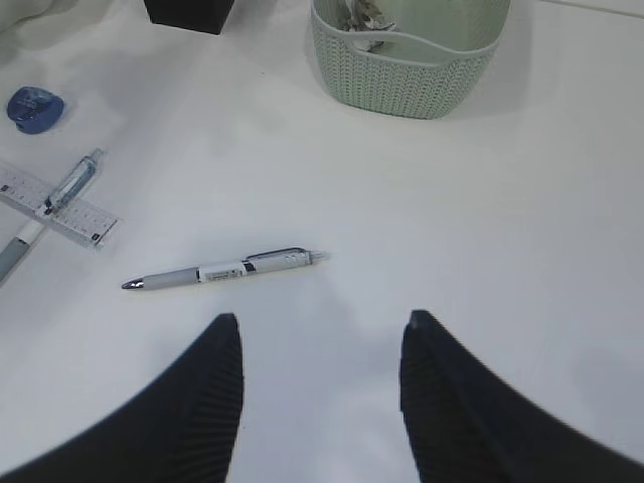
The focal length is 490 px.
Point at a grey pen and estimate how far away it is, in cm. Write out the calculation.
Location: (267, 262)
Endpoints: (122, 286), (324, 252)
Size in the image = sqrt((324 - 122)^2 + (286 - 252)^2) = 205 px
Actual size ≈ 14.9 cm
Distance = focal length * actual size / size in the image = 490 * 14.9 / 205 = 35.6 cm
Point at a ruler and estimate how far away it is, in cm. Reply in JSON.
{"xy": [78, 221], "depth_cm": 38.6}
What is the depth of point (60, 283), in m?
0.37
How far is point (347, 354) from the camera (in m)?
0.34
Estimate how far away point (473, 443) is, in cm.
7.2
